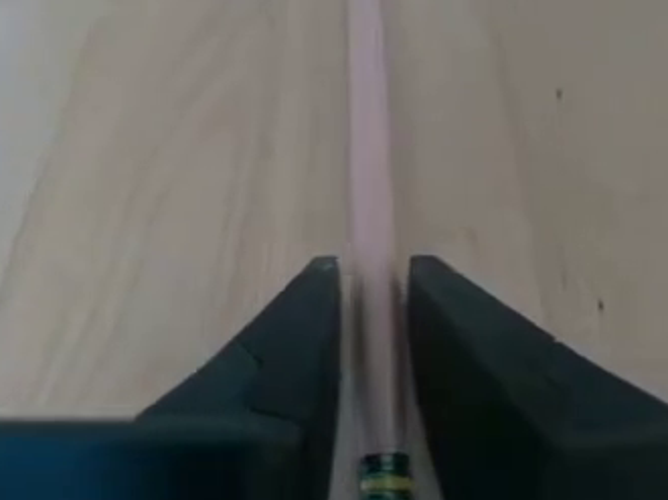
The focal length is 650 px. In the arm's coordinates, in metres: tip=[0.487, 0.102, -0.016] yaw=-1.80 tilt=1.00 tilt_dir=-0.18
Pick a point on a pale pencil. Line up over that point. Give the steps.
Pale pencil: pixel (365, 207)
Where the gripper would land: (379, 295)
Gap right in the picture: about -0.002 m
Gap up in the picture: about 0.010 m
Picture right, in the arm's axes = (cos(yaw), sin(yaw)) = (cos(-1.80), sin(-1.80)) = (-0.227, -0.974)
Picture up, in the arm's axes = (-sin(yaw), cos(yaw)) = (0.974, -0.227)
Move = gap right * picture right + gap up * picture up = -0.002 * (-0.227, -0.974) + 0.010 * (0.974, -0.227) = (0.010, 0.000) m
Target = tip + move = (0.487, 0.102) + (0.010, 0.000) = (0.497, 0.102) m
Length of the move = sqrt(0.010^2 + 0.000^2) = 0.010 m
Lined up before the move (within 0.02 m)? 0.010 < 0.02, so yes
